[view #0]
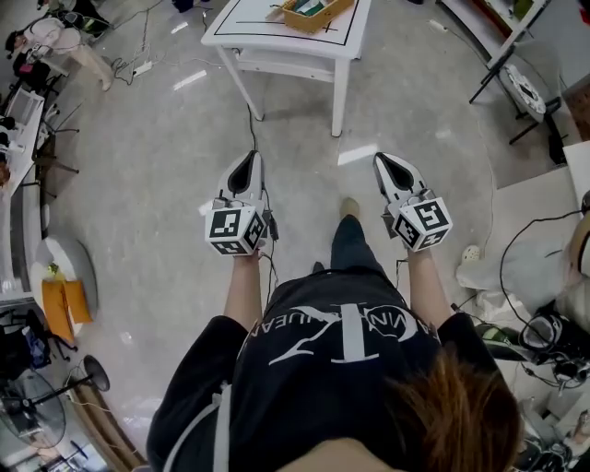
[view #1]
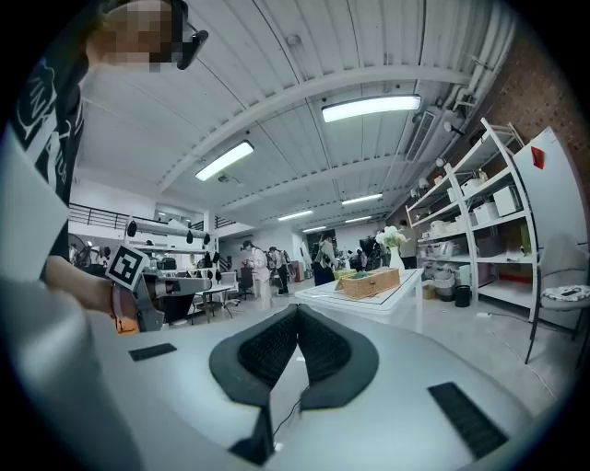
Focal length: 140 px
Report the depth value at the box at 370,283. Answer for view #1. 0.59 meters.
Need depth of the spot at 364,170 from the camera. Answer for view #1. 3.05 meters.
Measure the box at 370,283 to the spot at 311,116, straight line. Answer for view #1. 2.23 meters.
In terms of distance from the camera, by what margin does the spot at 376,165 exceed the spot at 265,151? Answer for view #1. 0.39 meters.
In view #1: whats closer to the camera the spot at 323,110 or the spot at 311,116 The spot at 323,110.
